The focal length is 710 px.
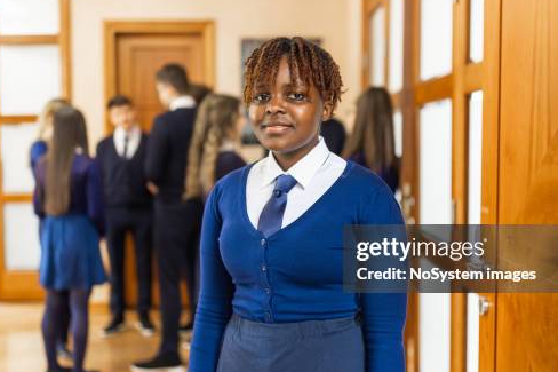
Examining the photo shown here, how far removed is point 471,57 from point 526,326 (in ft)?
3.20

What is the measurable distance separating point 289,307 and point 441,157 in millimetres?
1524

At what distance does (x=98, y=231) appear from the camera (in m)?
3.65

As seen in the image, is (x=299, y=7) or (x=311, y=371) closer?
(x=311, y=371)

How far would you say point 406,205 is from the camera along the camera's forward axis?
10.4 ft

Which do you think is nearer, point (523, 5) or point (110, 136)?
point (523, 5)

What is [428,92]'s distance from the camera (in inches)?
108

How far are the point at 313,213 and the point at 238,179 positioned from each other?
19cm

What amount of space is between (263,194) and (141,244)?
11.4 ft

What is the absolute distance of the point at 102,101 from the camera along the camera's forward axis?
5185 mm

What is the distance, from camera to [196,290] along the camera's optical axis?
3886 millimetres

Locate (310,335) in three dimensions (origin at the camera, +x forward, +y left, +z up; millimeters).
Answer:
(1224, -54, -259)

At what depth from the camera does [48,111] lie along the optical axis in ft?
12.8

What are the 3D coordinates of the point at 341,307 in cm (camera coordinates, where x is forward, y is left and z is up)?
(125, -11, -21)

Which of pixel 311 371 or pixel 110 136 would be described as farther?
pixel 110 136

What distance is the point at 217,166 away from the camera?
139 inches

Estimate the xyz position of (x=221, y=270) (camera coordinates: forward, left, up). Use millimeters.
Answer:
(1360, 111, -163)

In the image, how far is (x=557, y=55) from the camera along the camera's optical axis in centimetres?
124

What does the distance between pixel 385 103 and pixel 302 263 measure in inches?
78.1

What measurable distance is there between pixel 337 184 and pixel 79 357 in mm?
2808

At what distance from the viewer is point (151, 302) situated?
492 cm
